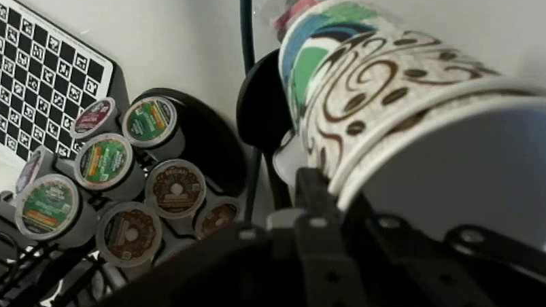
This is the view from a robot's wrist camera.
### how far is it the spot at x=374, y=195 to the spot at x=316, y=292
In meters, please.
0.115 meters

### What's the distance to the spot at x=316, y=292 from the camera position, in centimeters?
9.4 centimeters

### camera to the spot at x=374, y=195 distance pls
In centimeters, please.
20.4 centimeters

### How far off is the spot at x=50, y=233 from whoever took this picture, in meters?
0.342 meters

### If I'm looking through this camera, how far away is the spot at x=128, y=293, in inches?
3.8 inches

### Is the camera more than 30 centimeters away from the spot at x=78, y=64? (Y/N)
Y

